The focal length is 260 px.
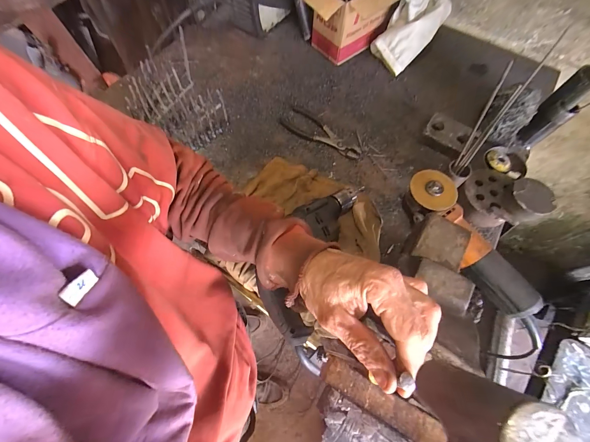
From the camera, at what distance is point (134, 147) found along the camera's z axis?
0.865 feet

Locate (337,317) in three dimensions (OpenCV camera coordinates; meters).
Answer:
(0.036, 0.081, 0.221)

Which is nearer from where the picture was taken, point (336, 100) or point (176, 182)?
point (176, 182)

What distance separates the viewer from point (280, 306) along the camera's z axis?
39.5cm

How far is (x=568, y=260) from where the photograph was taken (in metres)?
1.09

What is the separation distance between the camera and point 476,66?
0.70 metres

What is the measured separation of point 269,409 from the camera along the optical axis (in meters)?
1.13

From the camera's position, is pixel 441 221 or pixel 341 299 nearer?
pixel 341 299

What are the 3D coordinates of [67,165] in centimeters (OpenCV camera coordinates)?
(-15.8, -3.8, 18.3)

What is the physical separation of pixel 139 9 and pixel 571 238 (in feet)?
6.22

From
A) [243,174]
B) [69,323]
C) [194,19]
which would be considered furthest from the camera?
[194,19]

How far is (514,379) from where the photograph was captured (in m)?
1.14

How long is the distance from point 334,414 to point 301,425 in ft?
3.62

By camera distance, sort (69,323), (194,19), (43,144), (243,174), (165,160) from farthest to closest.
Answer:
(194,19) → (243,174) → (165,160) → (43,144) → (69,323)

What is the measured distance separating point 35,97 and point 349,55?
0.69 m

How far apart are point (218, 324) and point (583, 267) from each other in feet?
4.83

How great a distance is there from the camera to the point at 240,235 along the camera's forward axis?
11.45 inches

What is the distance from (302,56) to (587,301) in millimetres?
1481

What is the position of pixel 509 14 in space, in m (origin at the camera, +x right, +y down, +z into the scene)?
(0.549, -0.529, 0.673)

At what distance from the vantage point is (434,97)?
2.083 ft

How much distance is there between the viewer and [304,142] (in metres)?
0.60
